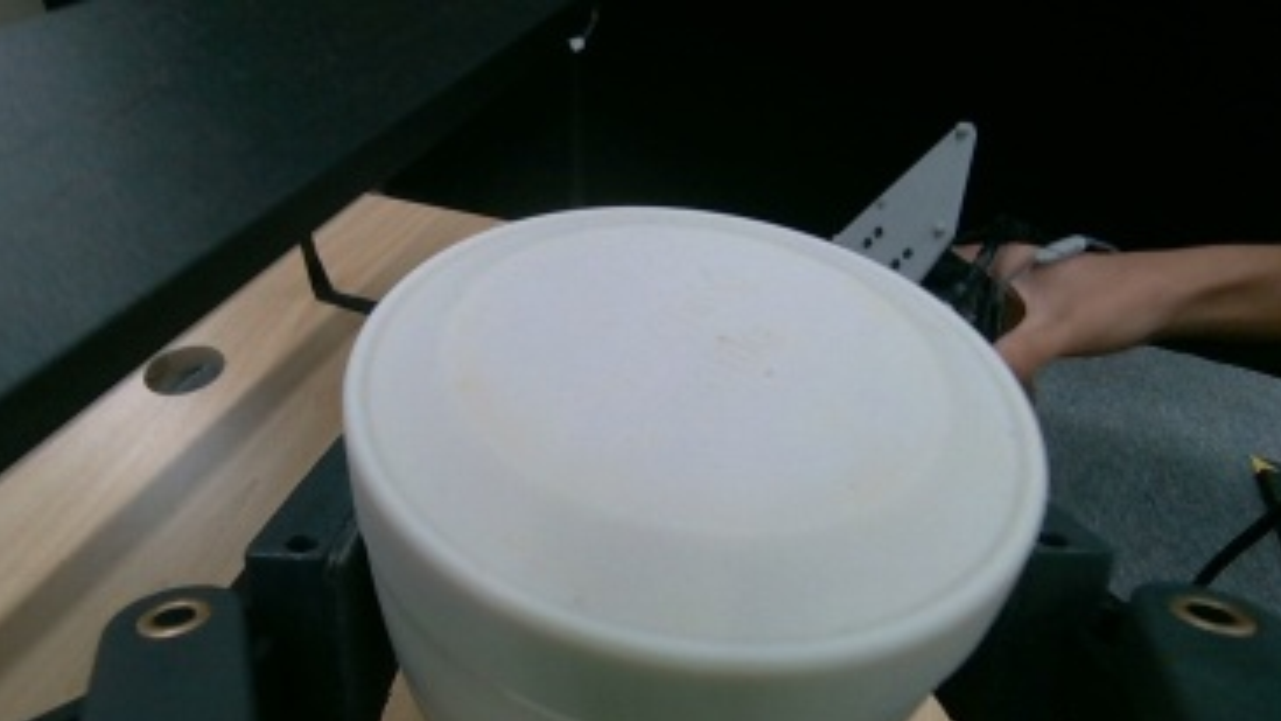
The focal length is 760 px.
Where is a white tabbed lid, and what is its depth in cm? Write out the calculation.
Location: (691, 432)
Edge pixels: (349, 414), (1041, 451)
Span in pixels = √((1041 − 349)² + (451 − 414)²) = 693 px
Physical span ≈ 6.2 cm
Depth = focal length × physical span / span in pixels = 760 × 6.2 / 693 = 6.8 cm
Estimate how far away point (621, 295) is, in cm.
8.1
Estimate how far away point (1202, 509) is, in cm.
117.9
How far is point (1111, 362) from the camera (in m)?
1.437
